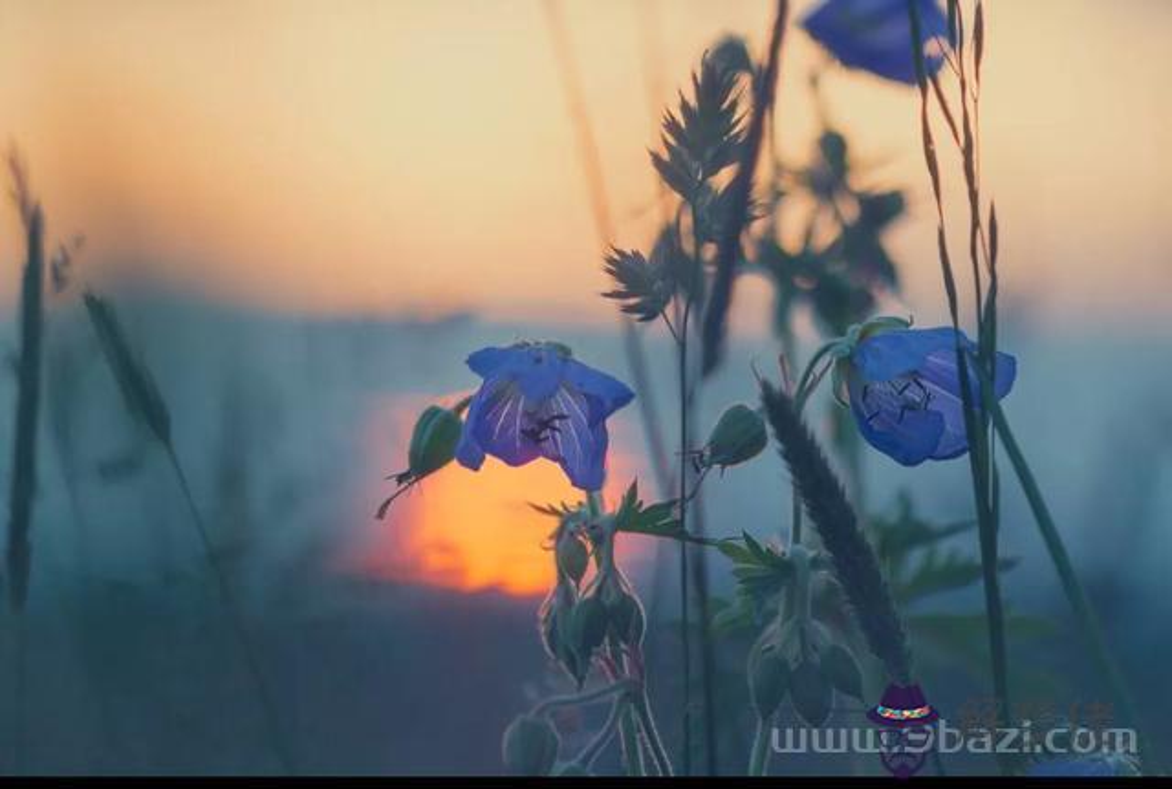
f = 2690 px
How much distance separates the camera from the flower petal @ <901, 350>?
about 22.1 in

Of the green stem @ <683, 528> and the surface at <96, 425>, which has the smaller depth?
the green stem @ <683, 528>

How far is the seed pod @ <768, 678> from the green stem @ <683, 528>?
about 1.5 in

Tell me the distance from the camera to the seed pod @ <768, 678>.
about 21.4 in

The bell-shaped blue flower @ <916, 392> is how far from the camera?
about 23.5 in

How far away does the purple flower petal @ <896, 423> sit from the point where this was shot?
about 22.6 in

